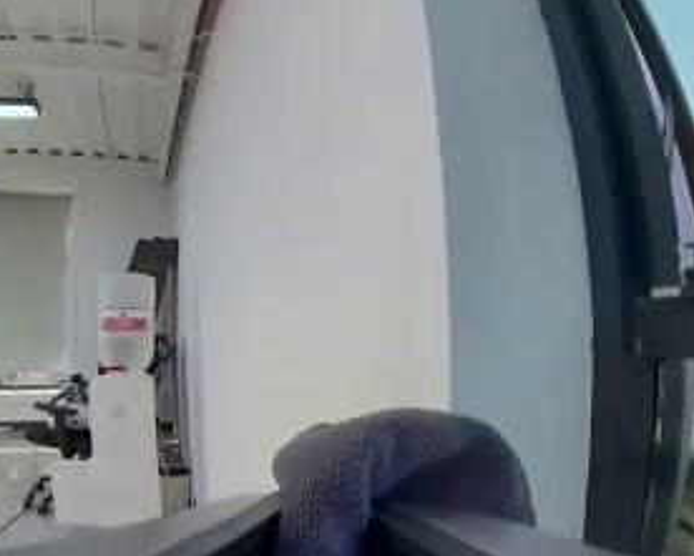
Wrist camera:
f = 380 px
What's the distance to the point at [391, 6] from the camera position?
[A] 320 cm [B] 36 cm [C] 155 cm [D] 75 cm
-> B
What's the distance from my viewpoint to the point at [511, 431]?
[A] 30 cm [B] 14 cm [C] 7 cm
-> A
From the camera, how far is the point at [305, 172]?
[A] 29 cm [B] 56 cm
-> B
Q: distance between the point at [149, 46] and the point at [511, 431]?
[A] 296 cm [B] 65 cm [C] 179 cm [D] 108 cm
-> A
